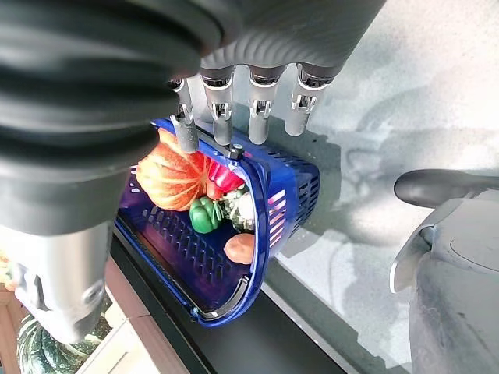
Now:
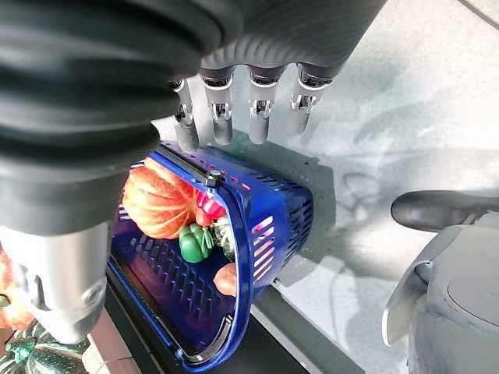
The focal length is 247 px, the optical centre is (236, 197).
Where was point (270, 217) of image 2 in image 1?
[283, 191]
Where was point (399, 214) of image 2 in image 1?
[402, 191]
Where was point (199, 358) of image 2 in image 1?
[215, 314]
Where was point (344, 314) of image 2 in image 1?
[341, 282]
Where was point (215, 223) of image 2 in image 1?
[225, 196]
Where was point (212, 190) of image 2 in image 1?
[234, 163]
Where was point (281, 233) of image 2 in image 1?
[292, 206]
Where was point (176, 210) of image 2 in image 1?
[188, 184]
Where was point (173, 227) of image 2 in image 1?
[184, 200]
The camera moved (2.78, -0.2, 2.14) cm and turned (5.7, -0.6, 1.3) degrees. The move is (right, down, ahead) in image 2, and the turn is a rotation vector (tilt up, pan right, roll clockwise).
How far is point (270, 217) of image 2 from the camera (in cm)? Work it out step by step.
In image 1: (283, 191)
Lens distortion: small
Without the rotation = (283, 191) rotated by (-5.7, 0.6, -1.3) degrees = (286, 215)
Shift in x = 286 - 270 = 16 px
Pixels from centre = 286 - 236 = 50 px
Depth = (focal length · move right - pixels from centre · move ahead) / shift = (247 · 2.78 - 50 · 2.14) / 16 = (686.66 - 107) / 16 = 579.66 / 16 = 36.2 cm
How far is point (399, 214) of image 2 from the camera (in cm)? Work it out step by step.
In image 1: (402, 191)
Lens distortion: small
Without the rotation = (402, 191) rotated by (-5.7, 0.6, -1.3) degrees = (406, 212)
Shift in x = 406 - 399 = 7 px, too small to triangulate
Depth ≈ 48.3 cm
